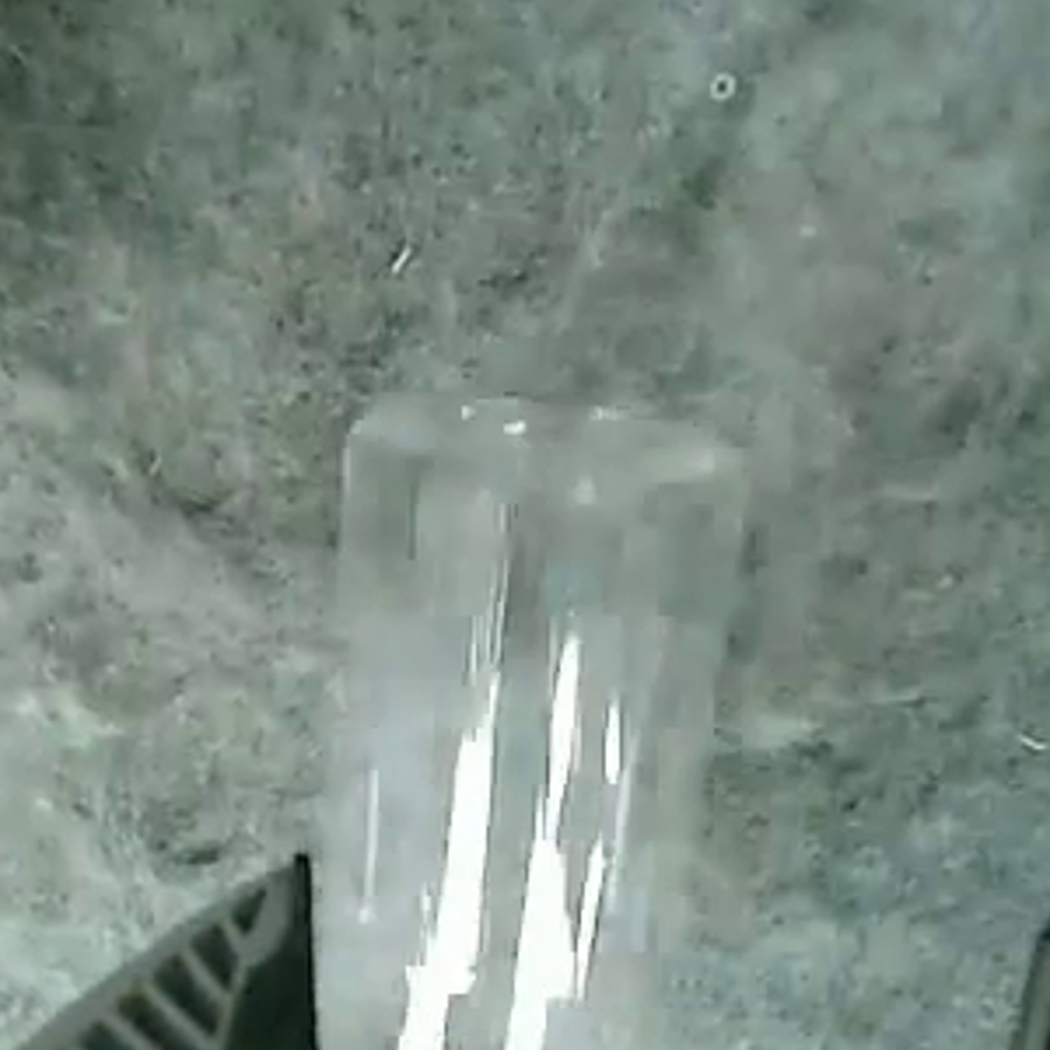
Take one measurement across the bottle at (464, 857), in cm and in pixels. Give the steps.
True span ≈ 5.0 cm
Endpoints: (319, 848), (679, 871)
Span in the image = √((679 - 319)² + (871 - 848)²) = 361 px
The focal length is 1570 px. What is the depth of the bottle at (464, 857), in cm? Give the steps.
Depth = focal length · true span / span in the image = 1570 · 5.0 / 361 = 21.7 cm
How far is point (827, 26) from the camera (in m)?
0.176
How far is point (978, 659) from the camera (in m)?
0.204
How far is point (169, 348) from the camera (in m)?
0.191
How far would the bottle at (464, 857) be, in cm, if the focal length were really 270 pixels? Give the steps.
Depth = focal length · true span / span in the image = 270 · 5.0 / 361 = 3.7 cm
